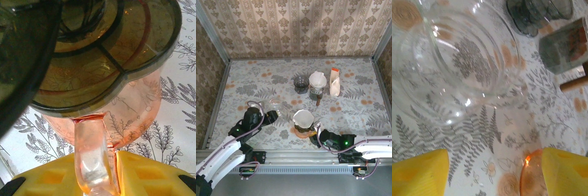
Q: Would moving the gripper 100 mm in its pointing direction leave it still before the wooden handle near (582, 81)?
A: yep
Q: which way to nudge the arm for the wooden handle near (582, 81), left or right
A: Pretty sure it's right.
